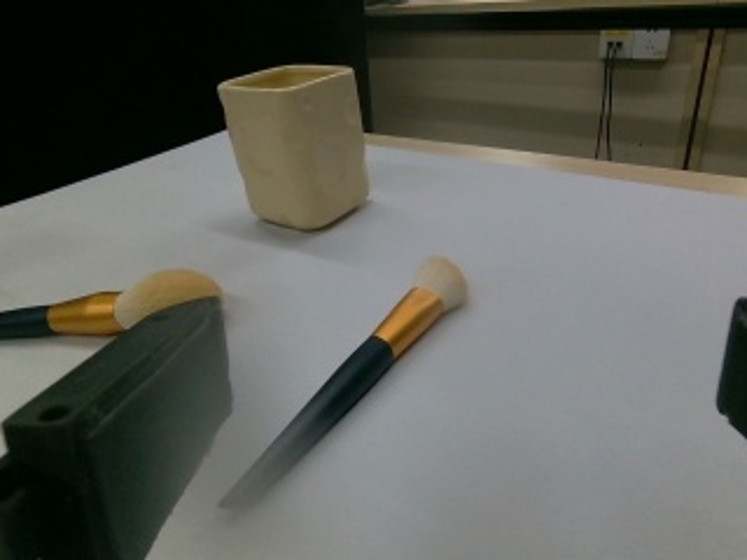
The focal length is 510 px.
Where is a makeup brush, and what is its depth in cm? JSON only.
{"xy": [440, 290], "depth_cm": 28.2}
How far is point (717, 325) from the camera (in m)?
0.261
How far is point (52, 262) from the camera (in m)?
0.385
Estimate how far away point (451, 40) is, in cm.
155.2
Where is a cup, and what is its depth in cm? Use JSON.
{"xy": [290, 103], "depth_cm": 33.8}
